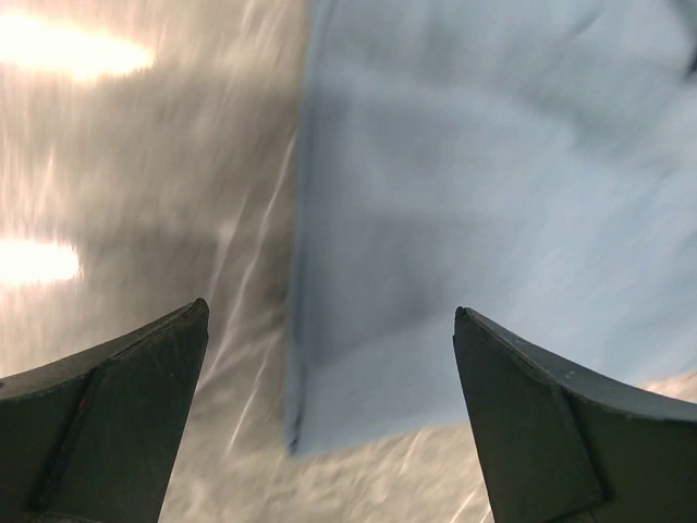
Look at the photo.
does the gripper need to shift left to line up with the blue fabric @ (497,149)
No
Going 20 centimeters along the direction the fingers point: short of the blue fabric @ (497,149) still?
No
